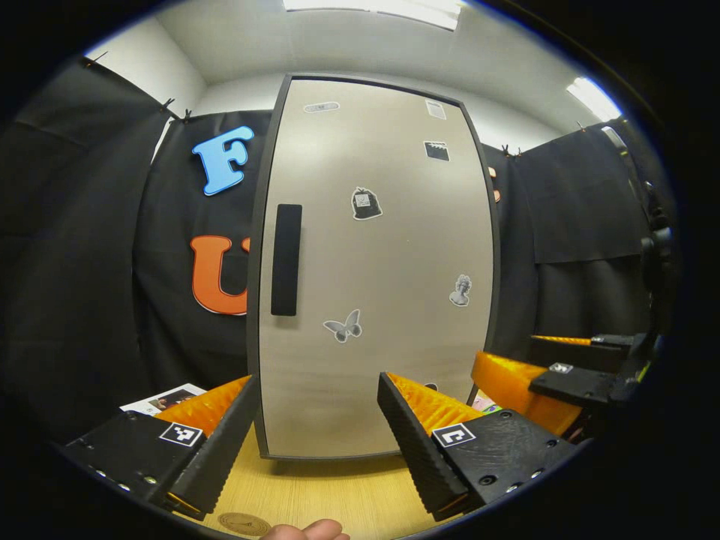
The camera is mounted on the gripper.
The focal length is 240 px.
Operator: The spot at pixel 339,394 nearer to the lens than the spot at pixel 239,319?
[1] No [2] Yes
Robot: [2]
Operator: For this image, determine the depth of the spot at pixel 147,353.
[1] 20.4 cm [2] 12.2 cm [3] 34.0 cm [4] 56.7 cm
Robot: [4]
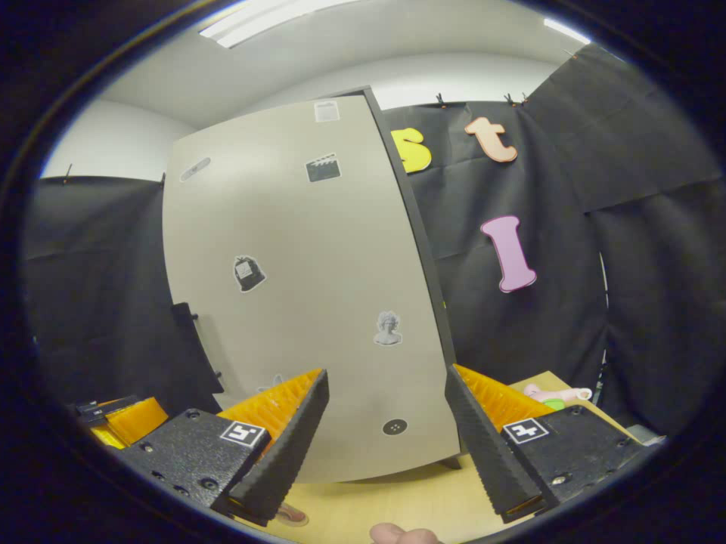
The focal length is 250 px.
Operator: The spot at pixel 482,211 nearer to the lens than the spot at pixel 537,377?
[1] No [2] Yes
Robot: [1]
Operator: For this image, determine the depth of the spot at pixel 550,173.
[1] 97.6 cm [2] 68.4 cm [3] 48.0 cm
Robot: [2]
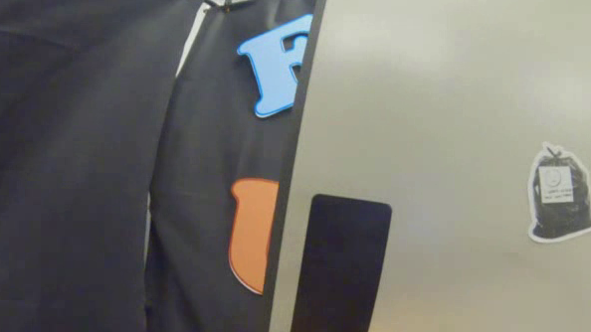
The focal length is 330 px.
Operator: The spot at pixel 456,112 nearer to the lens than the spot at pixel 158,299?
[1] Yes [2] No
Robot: [1]
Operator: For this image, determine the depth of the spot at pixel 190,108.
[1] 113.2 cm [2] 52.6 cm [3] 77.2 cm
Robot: [3]
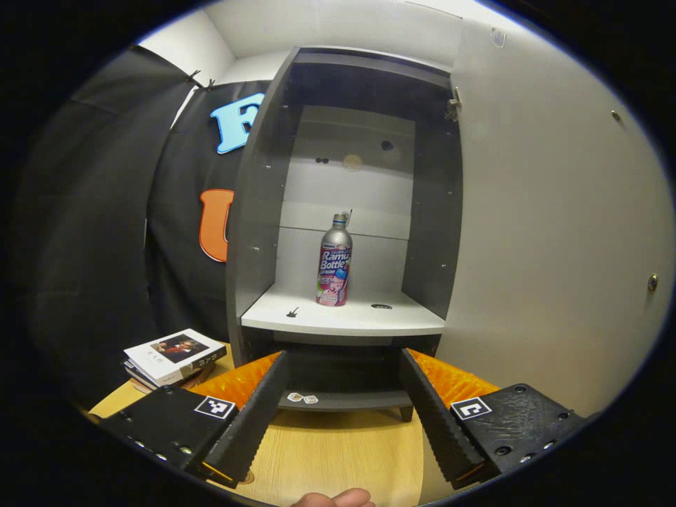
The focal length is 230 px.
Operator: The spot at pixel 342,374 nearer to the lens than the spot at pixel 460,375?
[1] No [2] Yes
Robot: [1]
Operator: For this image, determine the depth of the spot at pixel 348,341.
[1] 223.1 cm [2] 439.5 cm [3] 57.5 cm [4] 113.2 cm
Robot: [3]
